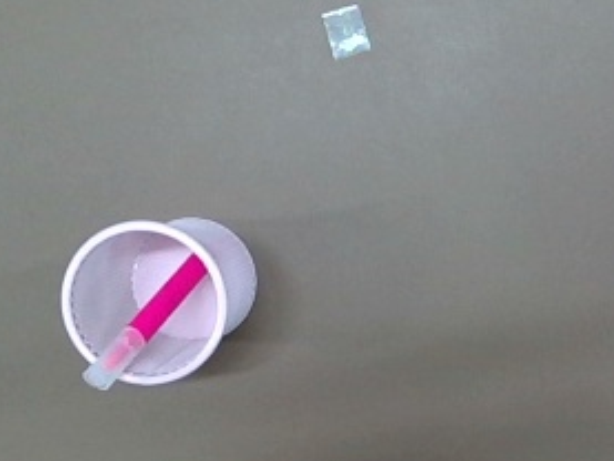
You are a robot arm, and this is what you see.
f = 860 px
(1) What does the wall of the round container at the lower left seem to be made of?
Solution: white mesh
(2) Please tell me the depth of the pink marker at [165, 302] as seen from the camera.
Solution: The depth is 51.9 centimetres.
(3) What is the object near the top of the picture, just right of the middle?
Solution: a small shiny scrap
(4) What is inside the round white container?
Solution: a pink marker
